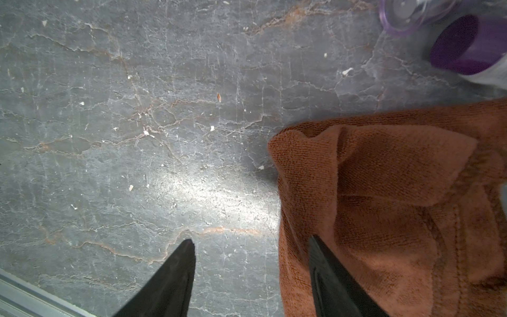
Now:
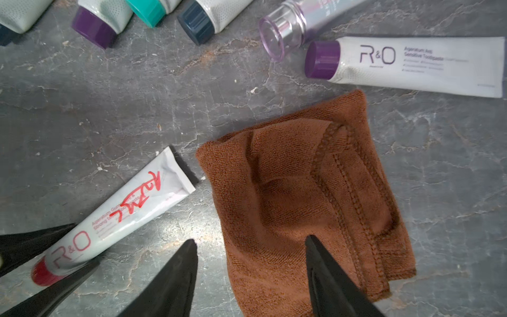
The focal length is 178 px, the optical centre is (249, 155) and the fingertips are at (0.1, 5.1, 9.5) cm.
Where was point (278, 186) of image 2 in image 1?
[364, 203]
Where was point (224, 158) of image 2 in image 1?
[314, 159]
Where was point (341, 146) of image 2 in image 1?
[490, 178]
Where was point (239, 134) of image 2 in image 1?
[330, 129]
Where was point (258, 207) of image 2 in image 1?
[334, 221]
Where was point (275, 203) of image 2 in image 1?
[357, 222]
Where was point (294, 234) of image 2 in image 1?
[373, 261]
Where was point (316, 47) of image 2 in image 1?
[480, 25]
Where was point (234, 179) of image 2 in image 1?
[322, 188]
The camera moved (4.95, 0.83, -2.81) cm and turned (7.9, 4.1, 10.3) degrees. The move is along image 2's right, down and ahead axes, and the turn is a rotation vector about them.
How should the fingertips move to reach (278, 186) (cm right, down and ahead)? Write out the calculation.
Match in image 1: (364, 203)
Lens distortion: small
Without the rotation = (364, 203) rotated by (-7.9, -4.1, -10.3) degrees = (359, 207)
Parallax in x = 359 - 278 = 81 px
Pixels from centre = 359 - 249 = 110 px
Depth = (focal length * move right - pixels from centre * move ahead) / parallax = (178 * 4.95 - 110 * (-2.81)) / 81 = (881.1 - (-309.1)) / 81 = 1190.2 / 81 = 14.7 cm
Right of the camera ~ 2.4 cm
Down from the camera ~ 2.4 cm
From the fingertips = (right, down, depth) - fingertips = (2.4, 2.4, 14.7) - (0.1, 5.1, 9.5) = (2.3, -2.7, 5.2) cm
Would closing now pinch that exact spot? no
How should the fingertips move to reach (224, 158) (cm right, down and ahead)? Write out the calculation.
Match in image 1: (314, 159)
Lens distortion: small
Without the rotation = (314, 159) rotated by (-7.9, -4.1, -10.3) degrees = (302, 173)
Parallax in x = 302 - 224 = 78 px
Pixels from centre = 302 - 249 = 53 px
Depth = (focal length * move right - pixels from centre * move ahead) / parallax = (178 * 4.95 - 53 * (-2.81)) / 78 = (881.1 - (-148.93)) / 78 = 1030.03 / 78 = 13.2 cm
Right of the camera = (x - centre x) * depth / focal length = (224 - 249) * 13.2 / 178 = -1.9 cm
Down from the camera = (y - centre y) * depth / focal length = (158 - 155) * 13.2 / 178 = 0.2 cm
From the fingertips = (right, down, depth) - fingertips = (-1.9, 0.2, 13.2) - (0.1, 5.1, 9.5) = (-2.0, -4.9, 3.7) cm
Would closing now pinch that exact spot? no
